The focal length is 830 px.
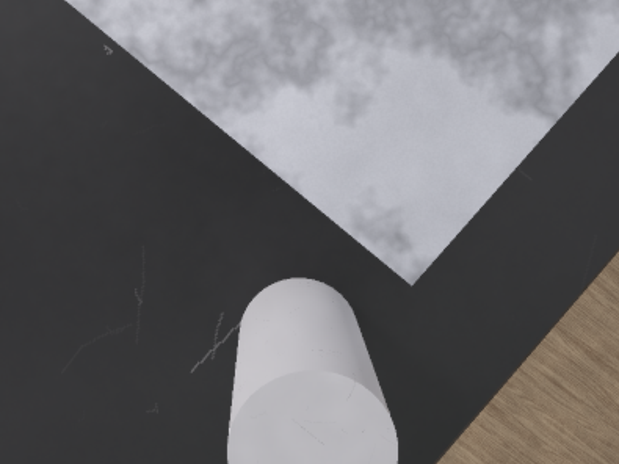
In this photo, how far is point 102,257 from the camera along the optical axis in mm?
280

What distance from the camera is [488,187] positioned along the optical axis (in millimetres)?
281

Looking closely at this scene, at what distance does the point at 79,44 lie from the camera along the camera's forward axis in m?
0.27

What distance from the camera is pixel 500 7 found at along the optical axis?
0.27 m

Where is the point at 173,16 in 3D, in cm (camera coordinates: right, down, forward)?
(-4.5, -7.0, 26.5)

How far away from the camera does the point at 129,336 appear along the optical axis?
0.936ft

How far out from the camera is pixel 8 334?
0.929ft

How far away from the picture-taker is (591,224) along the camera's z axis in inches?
11.25

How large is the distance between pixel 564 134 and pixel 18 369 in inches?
7.98

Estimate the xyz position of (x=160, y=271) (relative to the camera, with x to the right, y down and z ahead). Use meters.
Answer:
(-0.051, 0.014, 0.282)

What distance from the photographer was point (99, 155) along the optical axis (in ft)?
0.90
